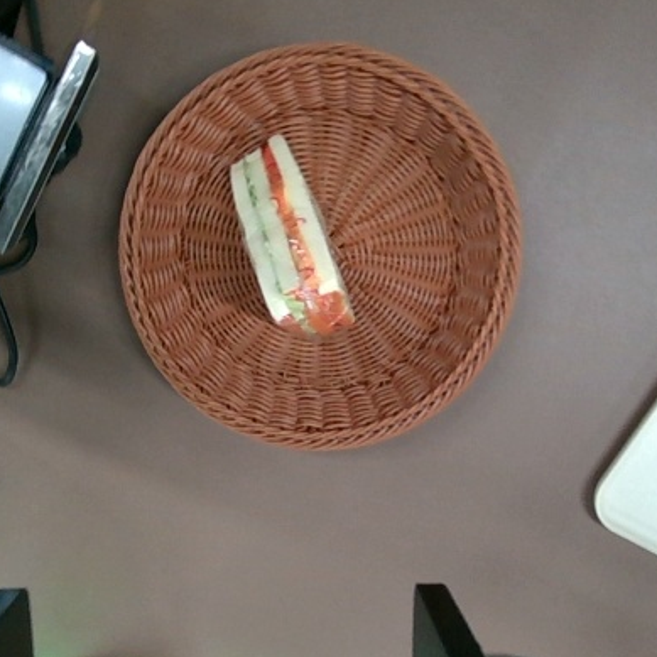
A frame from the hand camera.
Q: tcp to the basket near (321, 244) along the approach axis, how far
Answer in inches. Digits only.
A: 11.0
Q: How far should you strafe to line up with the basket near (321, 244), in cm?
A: 2.2 right
